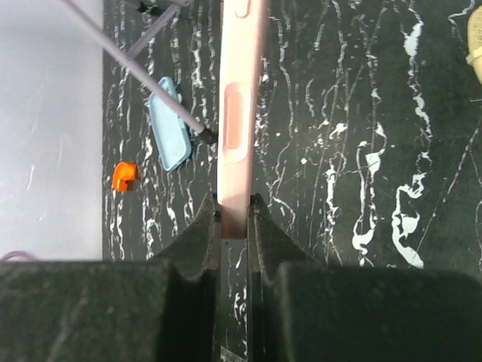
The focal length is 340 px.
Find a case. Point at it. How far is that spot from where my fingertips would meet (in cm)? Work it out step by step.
Where the fingertips would meet: at (236, 202), depth ~ 14.9 cm
Case: at (242, 75), depth ~ 10.6 cm
Ahead = object depth - fingertip depth = 10.6 - 14.9 = -4.3 cm
Right of the fingertips ~ 0.2 cm
Down from the fingertips ~ -4.5 cm
Distance = sqrt(ahead**2 + right**2 + down**2) = sqrt((-4.3)**2 + 0.2**2 + (-4.5)**2) = 6.2 cm
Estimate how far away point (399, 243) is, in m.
0.294
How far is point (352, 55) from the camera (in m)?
0.331
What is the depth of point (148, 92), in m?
0.642
